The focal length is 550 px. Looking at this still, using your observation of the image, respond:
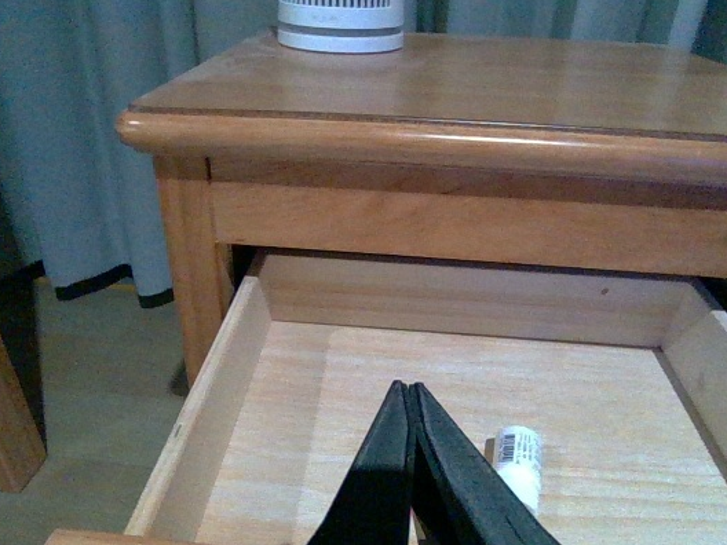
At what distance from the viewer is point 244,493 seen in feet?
0.993

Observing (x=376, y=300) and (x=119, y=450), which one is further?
(x=119, y=450)

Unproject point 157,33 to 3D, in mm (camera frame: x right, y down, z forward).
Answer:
(-295, -342, 787)

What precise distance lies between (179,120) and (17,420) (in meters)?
0.549

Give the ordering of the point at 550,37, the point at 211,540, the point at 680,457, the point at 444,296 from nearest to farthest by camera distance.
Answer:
the point at 211,540
the point at 680,457
the point at 444,296
the point at 550,37

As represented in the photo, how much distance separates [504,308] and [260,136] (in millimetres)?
213

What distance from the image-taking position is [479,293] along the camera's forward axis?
0.403 m

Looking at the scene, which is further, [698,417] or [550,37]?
[550,37]

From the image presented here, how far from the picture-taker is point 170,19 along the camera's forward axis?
765 millimetres

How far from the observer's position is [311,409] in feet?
1.193

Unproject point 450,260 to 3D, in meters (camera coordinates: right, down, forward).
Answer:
(0.061, -0.008, 0.388)

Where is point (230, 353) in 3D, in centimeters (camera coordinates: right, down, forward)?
(-8.1, 4.9, 33.4)

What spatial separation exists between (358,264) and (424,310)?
0.064 meters

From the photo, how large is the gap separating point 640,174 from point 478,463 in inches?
11.49

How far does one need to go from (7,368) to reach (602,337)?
648 mm

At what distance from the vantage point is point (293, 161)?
340mm

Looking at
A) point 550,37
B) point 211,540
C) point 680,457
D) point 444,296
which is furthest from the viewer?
point 550,37

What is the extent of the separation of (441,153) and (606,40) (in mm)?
516

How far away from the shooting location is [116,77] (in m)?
0.779

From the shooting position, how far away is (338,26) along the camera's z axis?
0.511 m

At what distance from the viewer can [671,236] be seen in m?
0.352

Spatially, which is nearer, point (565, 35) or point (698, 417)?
point (698, 417)

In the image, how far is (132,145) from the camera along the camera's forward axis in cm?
32.7
